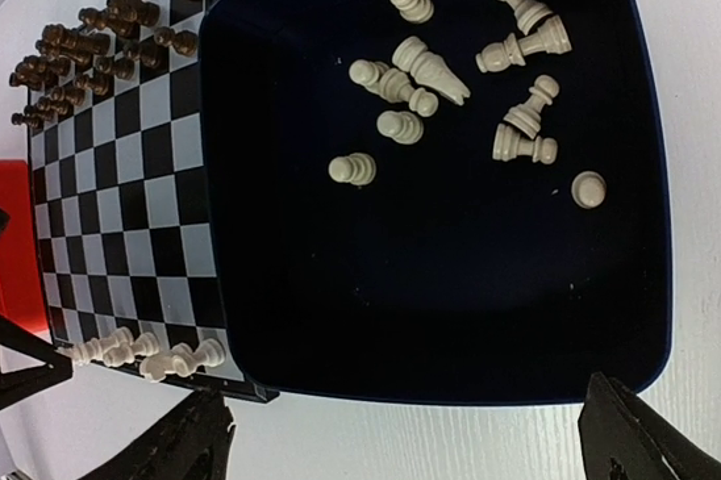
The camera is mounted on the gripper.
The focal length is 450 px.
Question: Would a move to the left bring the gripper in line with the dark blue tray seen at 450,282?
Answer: no

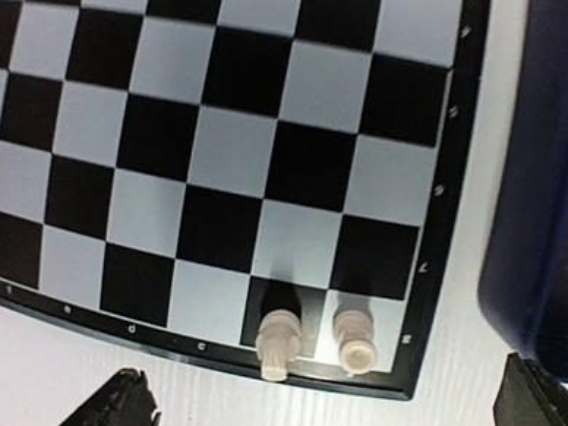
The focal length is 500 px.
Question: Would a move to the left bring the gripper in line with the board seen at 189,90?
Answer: yes

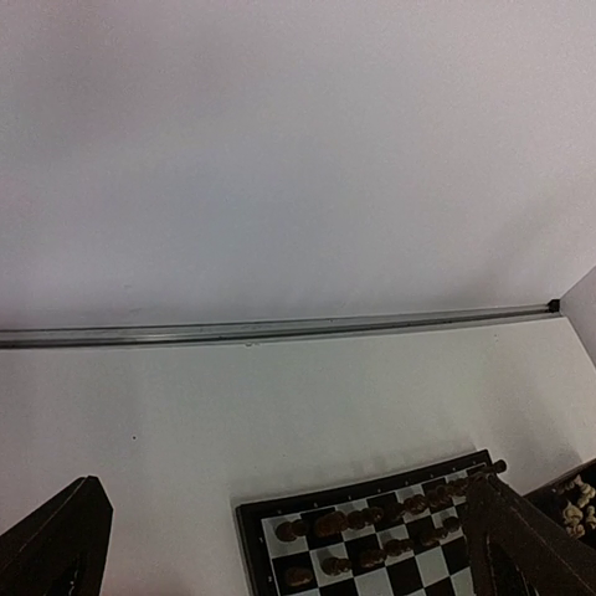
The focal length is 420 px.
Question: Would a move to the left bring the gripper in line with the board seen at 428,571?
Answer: no

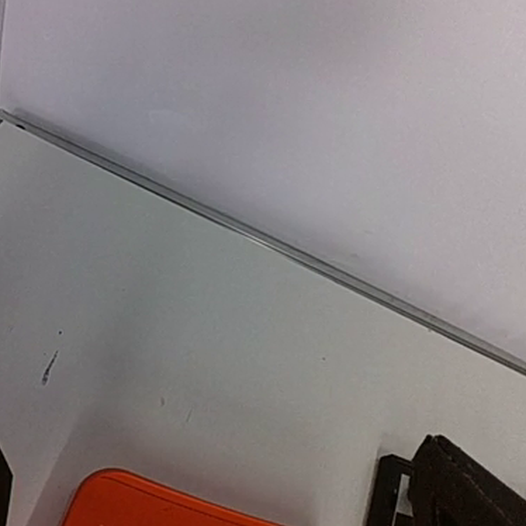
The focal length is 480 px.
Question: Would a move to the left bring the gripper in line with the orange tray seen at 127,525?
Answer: yes

